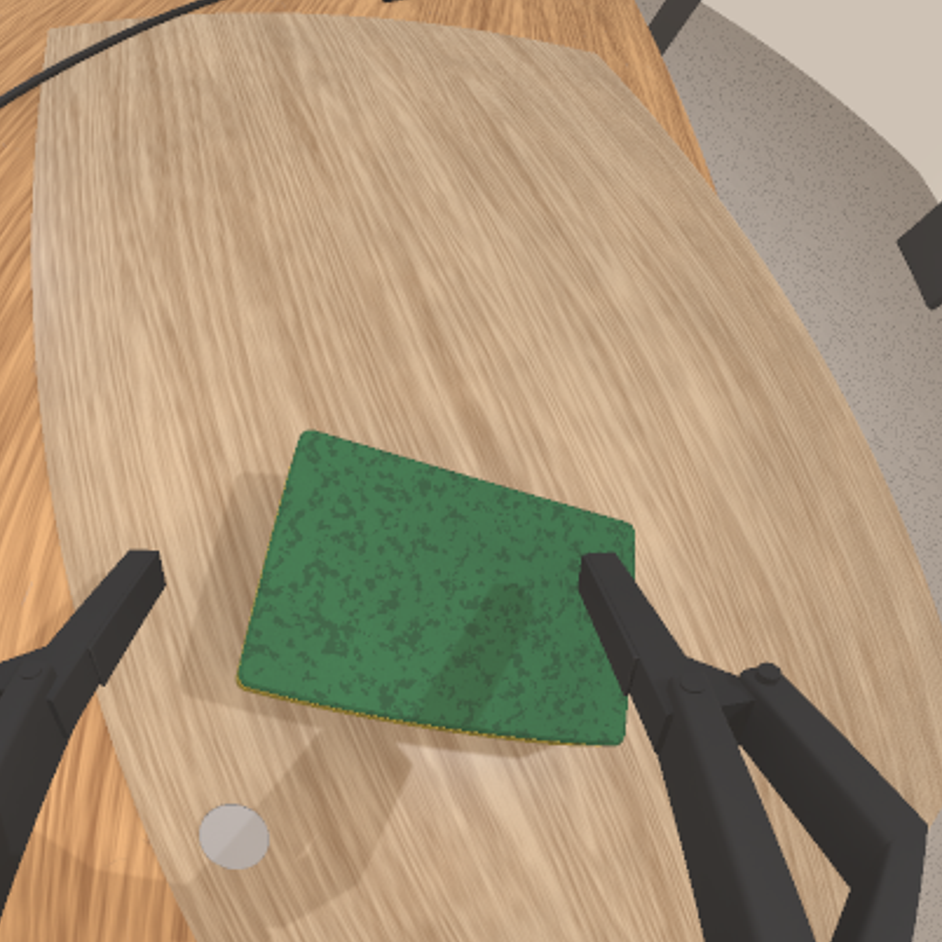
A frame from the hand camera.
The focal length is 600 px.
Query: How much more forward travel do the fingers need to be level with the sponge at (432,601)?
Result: Approximately 0.6 centimeters.
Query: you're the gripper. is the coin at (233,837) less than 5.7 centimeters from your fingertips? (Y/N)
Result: N.
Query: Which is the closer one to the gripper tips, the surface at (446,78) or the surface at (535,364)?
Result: The surface at (535,364).
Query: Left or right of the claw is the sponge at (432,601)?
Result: Right.
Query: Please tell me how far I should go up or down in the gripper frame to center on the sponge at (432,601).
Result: Down by 1.1 centimeters.
